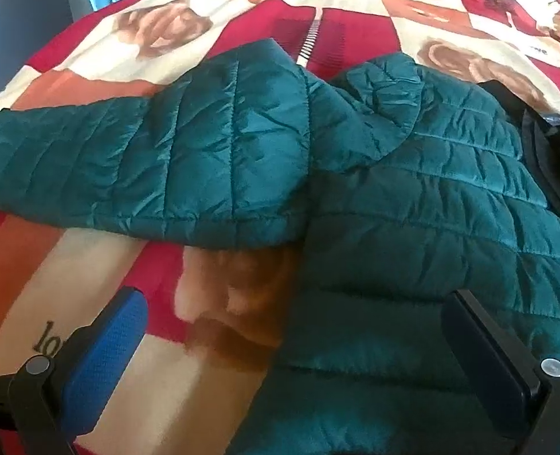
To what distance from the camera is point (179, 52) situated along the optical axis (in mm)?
402

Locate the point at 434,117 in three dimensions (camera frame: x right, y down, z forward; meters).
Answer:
(0.129, -0.090, 0.264)

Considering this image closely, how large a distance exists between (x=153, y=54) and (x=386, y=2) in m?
0.483

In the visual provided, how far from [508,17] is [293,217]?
3.029ft

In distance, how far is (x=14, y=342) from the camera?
0.178 metres

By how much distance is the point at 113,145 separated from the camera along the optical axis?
250 mm

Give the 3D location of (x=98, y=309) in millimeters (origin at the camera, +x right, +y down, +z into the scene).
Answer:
(-114, 53, 197)

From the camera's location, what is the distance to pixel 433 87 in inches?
11.32

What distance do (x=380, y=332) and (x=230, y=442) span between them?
3.48 inches

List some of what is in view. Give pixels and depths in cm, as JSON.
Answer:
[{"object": "jacket", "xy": [414, 235], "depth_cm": 18.9}]

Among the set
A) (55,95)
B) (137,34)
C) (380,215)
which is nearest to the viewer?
(380,215)

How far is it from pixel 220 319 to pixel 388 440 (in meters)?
0.114

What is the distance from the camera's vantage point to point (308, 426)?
0.449 feet

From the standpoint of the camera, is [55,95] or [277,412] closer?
[277,412]

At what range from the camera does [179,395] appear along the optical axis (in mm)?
169

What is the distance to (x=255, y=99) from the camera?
0.229 meters

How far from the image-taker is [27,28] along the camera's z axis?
38.13 inches

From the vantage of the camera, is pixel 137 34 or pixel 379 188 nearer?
pixel 379 188
